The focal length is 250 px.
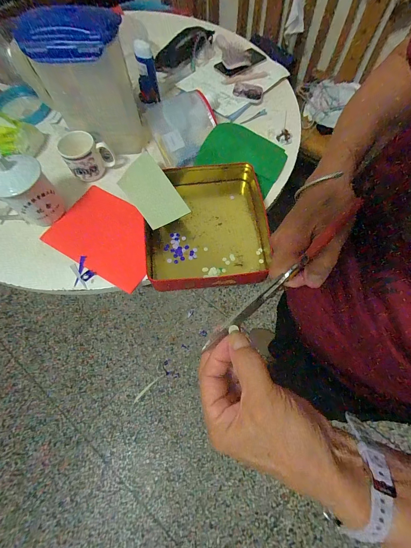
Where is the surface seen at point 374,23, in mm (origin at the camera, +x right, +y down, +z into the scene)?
(618, -917, 928)

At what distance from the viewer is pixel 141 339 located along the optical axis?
116.0 centimetres

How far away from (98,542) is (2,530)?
340 millimetres

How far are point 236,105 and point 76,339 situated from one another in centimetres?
112.0

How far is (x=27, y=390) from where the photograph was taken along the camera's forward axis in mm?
1066

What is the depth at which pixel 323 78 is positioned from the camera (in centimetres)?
113.1

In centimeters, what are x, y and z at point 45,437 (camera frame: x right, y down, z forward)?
(-63.2, 64.4, 99.8)

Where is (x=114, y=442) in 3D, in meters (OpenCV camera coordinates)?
(-0.356, 0.658, 0.990)

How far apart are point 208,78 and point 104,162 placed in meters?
0.414

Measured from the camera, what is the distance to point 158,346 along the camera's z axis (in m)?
1.146

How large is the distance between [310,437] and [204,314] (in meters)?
1.032

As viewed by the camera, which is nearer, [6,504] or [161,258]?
[161,258]

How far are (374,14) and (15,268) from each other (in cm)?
141.4

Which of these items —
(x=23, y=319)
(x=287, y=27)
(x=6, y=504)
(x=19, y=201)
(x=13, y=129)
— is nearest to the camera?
(x=19, y=201)

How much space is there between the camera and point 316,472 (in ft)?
0.545

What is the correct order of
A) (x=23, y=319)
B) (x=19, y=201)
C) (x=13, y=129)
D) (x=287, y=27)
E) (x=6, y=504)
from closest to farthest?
(x=19, y=201) < (x=13, y=129) < (x=6, y=504) < (x=287, y=27) < (x=23, y=319)

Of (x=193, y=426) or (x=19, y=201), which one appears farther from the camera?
(x=193, y=426)

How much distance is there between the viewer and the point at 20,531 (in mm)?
877

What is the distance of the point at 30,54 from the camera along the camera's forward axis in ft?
1.439

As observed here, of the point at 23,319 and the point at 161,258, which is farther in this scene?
the point at 23,319

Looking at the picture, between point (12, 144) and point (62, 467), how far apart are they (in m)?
1.098

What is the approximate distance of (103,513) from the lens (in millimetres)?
898

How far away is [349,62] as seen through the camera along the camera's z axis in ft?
3.434
